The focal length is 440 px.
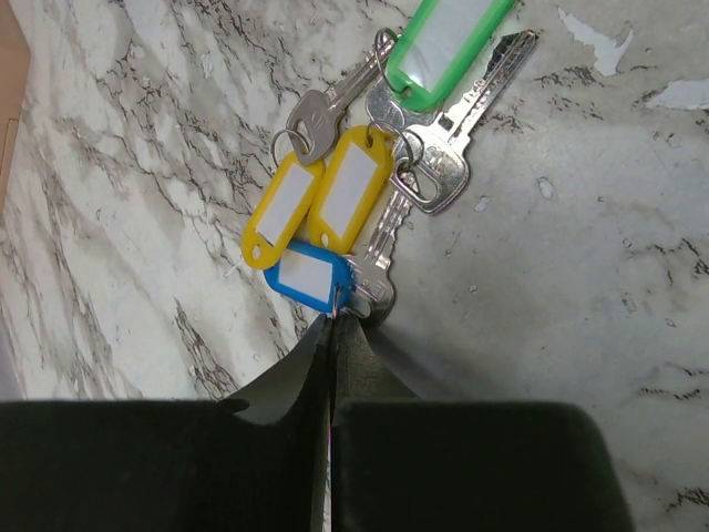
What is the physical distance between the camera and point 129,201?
25.0 cm

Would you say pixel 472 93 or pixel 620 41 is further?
pixel 472 93

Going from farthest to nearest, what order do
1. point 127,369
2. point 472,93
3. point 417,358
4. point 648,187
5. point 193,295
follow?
point 127,369
point 193,295
point 417,358
point 472,93
point 648,187

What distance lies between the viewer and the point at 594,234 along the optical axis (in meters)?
0.103

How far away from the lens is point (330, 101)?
147mm

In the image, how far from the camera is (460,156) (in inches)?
4.79

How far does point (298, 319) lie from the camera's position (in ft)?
0.559

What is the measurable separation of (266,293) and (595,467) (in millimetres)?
160

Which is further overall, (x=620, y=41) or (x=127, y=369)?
(x=127, y=369)

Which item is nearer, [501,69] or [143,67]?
[501,69]

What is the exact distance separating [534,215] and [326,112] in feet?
0.257

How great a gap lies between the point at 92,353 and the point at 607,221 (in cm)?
33.3

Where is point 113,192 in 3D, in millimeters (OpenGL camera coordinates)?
(-148, 48, -261)

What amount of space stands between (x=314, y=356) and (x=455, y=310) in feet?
0.155

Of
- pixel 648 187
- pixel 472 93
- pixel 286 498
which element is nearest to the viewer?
pixel 286 498

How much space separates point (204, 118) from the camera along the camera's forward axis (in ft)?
0.641

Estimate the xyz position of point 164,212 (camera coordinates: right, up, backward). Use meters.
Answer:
(-0.101, 0.031, -0.226)

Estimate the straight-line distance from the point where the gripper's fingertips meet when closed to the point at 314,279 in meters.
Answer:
0.018

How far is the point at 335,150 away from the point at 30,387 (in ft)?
1.469

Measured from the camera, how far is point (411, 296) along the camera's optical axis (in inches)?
5.40

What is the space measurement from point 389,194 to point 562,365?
69 millimetres

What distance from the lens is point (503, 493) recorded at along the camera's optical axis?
0.030 m

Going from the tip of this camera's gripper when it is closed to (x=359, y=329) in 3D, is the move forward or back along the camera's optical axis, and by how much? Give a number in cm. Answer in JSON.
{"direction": "back", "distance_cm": 2.1}

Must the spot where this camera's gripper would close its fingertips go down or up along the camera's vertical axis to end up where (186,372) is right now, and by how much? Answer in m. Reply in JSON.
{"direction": "down", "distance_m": 0.035}

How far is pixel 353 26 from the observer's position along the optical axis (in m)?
0.140

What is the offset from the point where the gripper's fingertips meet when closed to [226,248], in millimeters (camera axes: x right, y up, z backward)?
(-52, 29, -46)

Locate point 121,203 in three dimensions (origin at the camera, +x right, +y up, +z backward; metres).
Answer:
(-0.141, 0.041, -0.256)
